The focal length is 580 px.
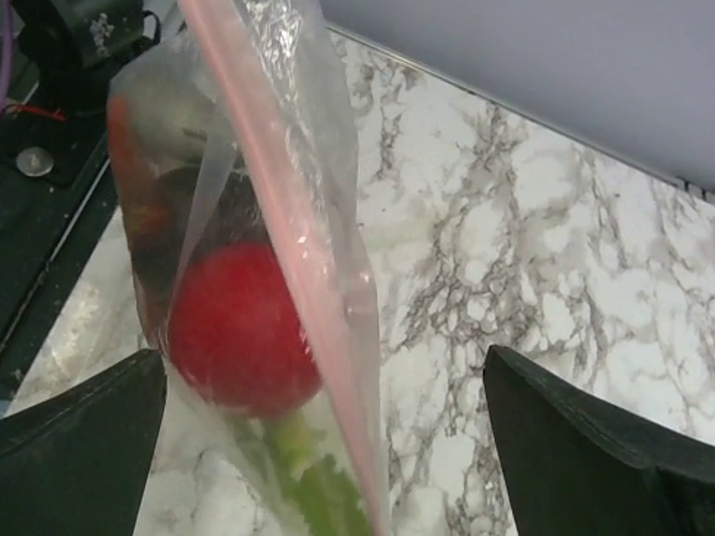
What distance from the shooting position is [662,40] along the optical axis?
681 millimetres

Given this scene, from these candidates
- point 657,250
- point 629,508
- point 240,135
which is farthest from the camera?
point 657,250

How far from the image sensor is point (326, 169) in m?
0.19

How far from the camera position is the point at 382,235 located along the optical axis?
596 millimetres

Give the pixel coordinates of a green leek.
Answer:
(320, 495)

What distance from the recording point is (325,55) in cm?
19.5

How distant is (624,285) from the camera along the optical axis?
2.213 feet

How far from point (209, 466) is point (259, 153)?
13.76 inches

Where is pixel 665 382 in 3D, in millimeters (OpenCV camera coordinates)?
(339, 126, 632)

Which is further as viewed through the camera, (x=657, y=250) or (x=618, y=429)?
(x=657, y=250)

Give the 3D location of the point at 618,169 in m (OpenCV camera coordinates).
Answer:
(0.342, -0.128, 0.761)

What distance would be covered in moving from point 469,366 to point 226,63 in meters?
0.45

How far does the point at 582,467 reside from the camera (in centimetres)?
8.4

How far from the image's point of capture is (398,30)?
74.6 cm

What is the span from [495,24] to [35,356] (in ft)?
2.03

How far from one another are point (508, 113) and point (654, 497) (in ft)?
2.39

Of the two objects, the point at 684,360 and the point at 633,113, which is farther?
the point at 633,113

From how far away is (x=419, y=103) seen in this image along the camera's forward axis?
2.286ft
